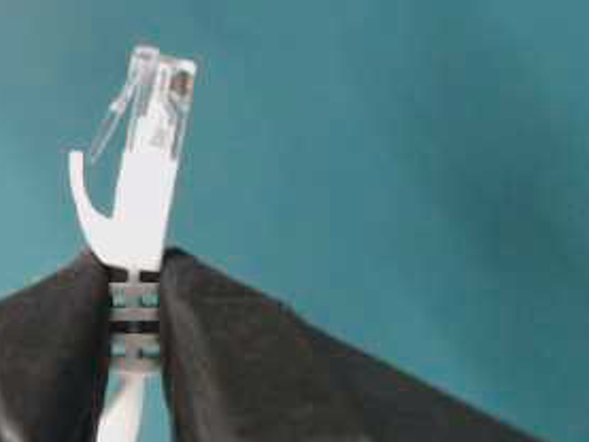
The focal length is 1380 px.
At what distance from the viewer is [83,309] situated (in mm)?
126

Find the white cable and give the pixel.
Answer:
(143, 200)

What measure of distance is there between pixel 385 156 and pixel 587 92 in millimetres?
39

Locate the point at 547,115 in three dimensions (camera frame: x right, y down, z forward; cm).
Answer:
(4.5, -1.9, 25.6)

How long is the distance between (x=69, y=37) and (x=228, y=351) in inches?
6.16

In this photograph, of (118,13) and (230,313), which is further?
(118,13)

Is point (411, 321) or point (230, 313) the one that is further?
point (411, 321)

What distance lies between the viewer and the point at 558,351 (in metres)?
0.245

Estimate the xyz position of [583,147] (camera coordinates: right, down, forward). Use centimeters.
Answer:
(5.2, -1.3, 25.5)

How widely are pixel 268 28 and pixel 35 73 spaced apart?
0.144 ft

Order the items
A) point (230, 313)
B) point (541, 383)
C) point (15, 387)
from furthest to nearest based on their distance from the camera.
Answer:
point (541, 383) > point (230, 313) > point (15, 387)

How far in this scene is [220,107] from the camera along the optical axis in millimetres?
253

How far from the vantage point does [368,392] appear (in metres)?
0.100

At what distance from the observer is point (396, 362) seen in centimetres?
24.3

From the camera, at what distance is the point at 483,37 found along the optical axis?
26.0 centimetres

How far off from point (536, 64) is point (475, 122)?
0.016 metres

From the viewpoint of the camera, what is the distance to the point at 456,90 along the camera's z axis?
25.7cm

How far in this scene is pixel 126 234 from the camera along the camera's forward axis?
0.156 meters
